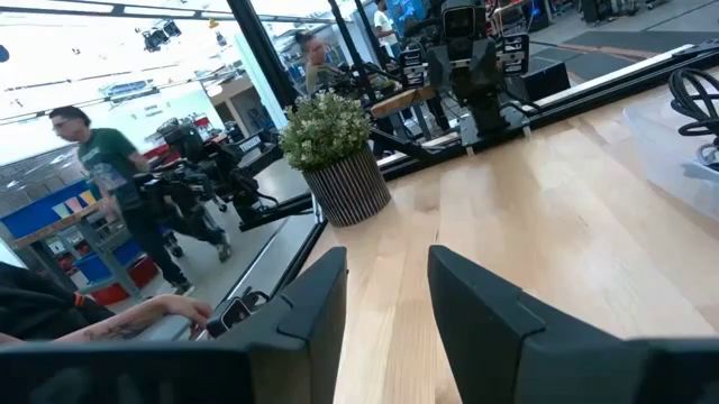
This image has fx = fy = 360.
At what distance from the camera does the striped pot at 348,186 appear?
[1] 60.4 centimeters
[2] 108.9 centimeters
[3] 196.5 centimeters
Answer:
[1] 60.4 centimeters
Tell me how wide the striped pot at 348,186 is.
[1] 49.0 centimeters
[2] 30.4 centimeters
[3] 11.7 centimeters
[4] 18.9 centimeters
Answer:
[3] 11.7 centimeters
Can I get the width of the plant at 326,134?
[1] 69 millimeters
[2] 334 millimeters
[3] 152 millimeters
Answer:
[3] 152 millimeters
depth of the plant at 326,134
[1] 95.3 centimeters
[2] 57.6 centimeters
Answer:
[2] 57.6 centimeters
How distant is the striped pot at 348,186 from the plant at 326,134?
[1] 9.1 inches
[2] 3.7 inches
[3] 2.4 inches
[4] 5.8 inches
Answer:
[2] 3.7 inches
